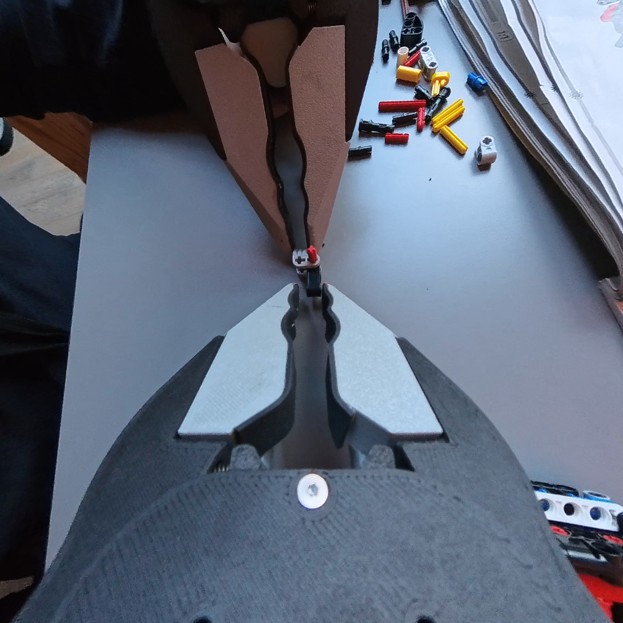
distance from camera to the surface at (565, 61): 0.145 meters
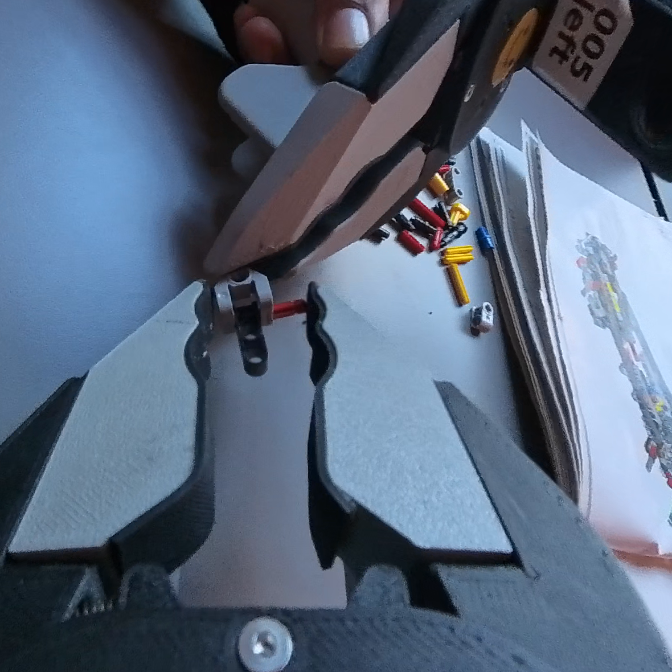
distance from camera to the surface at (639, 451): 0.278 meters
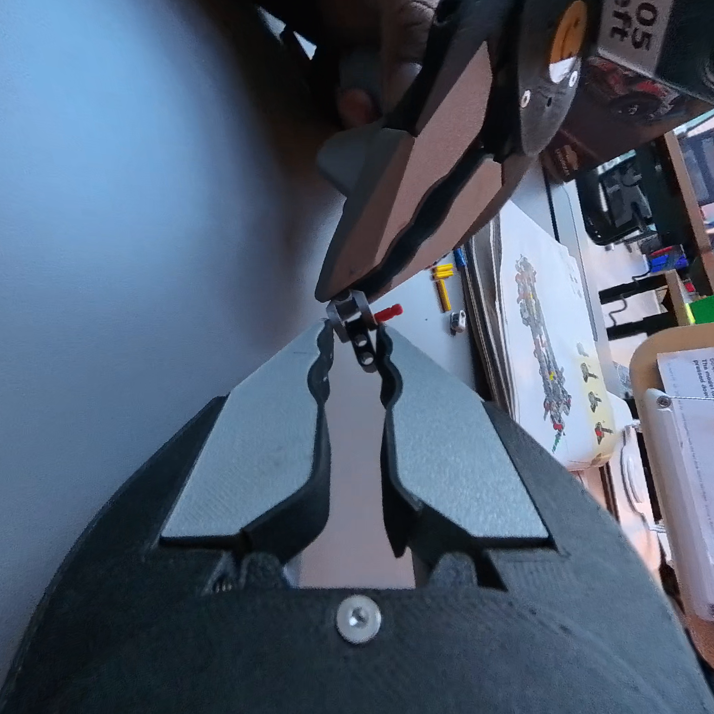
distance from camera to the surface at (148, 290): 0.133 meters
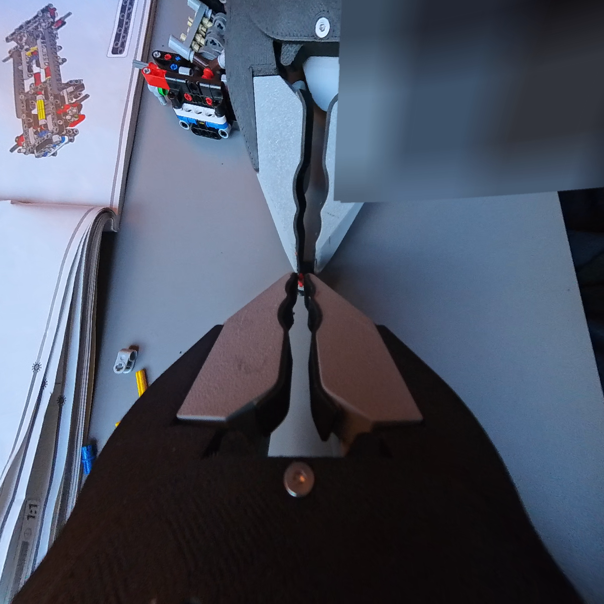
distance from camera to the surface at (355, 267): 0.178 meters
